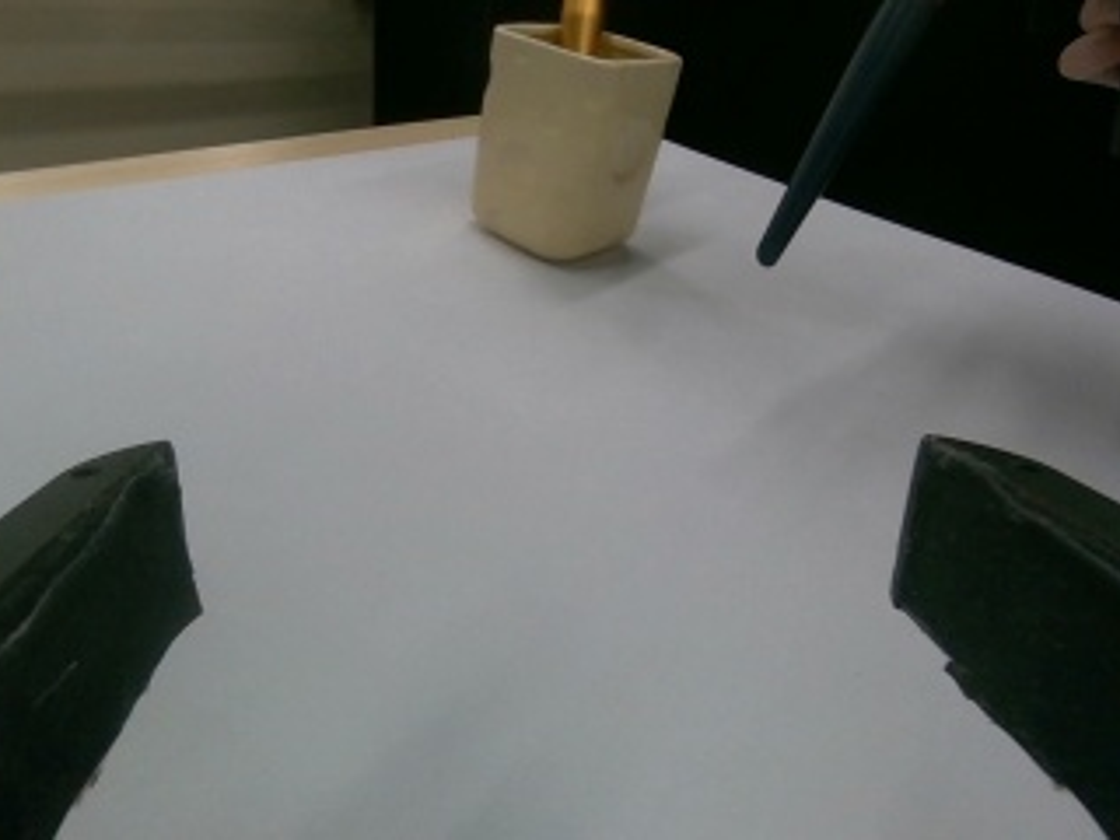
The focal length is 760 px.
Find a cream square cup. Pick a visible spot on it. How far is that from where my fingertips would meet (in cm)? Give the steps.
Where the fingertips would meet: at (531, 470), depth ≈ 11.4 cm
Cream square cup: at (575, 106), depth ≈ 37.4 cm
Ahead = object depth - fingertip depth = 37.4 - 11.4 = 26.0 cm
Right of the fingertips ≈ 4.4 cm
Down from the fingertips ≈ -16.2 cm
Total distance = sqrt(ahead^2 + right^2 + down^2) = sqrt(26.0^2 + 4.4^2 + (-16.2)^2) = 30.9 cm
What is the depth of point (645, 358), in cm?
35.7
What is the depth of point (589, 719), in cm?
19.8
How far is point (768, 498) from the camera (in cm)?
28.4
